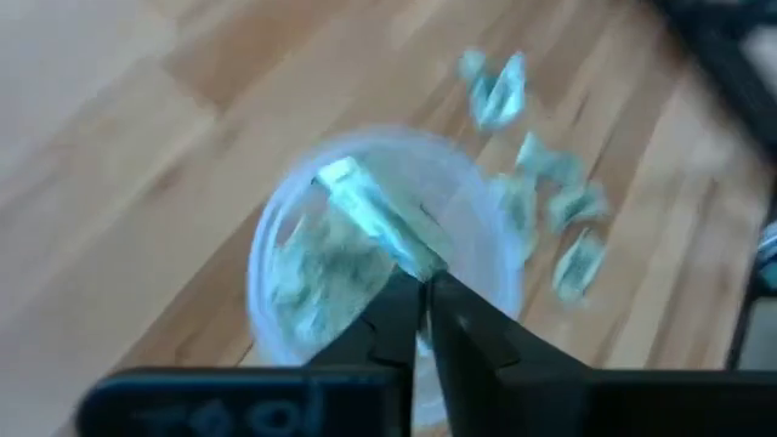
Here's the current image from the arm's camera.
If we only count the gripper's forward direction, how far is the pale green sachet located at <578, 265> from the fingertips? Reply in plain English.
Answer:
The fingertips would come level with the pale green sachet located at <578, 265> after a forward move of 16.8 centimeters.
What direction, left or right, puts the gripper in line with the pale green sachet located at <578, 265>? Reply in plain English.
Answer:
In the photo, the pale green sachet located at <578, 265> is found to the right of the gripper.
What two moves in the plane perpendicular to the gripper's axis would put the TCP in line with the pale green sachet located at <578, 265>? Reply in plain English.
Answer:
The sideways and vertical offset from the gripper's axis to the pale green sachet located at <578, 265> is 12.9 centimeters right and 7.5 centimeters down.
